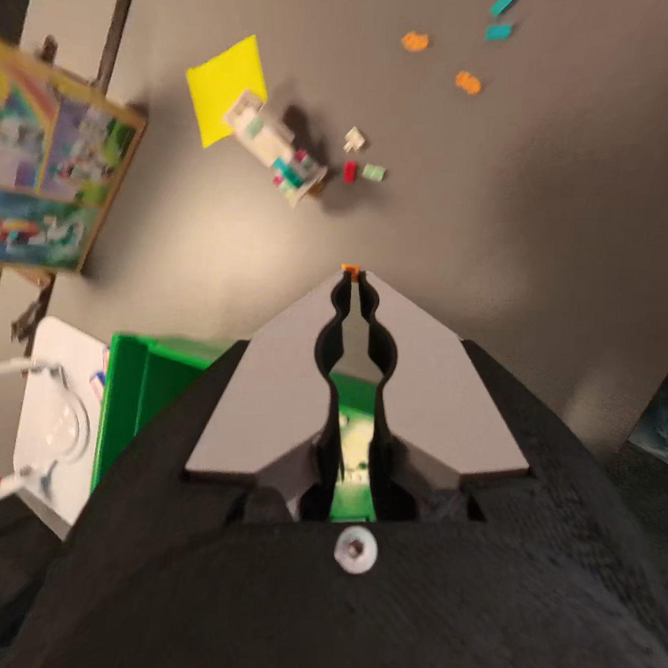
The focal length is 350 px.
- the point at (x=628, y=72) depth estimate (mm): 202
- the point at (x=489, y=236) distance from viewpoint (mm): 247
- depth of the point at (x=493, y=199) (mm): 243
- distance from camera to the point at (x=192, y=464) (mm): 69
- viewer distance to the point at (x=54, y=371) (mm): 457
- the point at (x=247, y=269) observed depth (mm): 337
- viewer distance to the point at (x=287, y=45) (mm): 299
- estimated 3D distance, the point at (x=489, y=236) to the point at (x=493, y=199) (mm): 27
